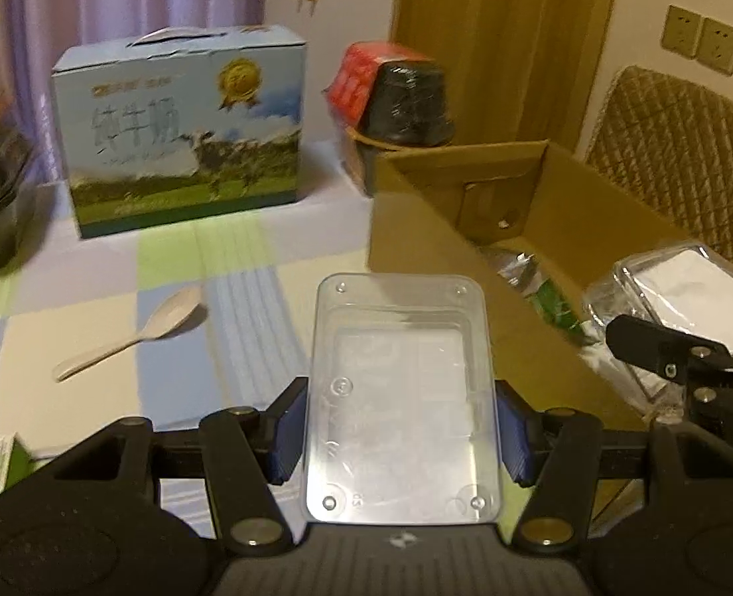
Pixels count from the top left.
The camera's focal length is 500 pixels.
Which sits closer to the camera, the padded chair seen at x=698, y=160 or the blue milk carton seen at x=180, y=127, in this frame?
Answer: blue milk carton
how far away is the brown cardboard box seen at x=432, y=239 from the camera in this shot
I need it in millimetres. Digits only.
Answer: 371
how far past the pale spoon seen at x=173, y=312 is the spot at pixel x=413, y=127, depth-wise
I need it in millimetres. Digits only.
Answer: 121
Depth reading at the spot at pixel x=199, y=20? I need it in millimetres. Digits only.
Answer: 1180
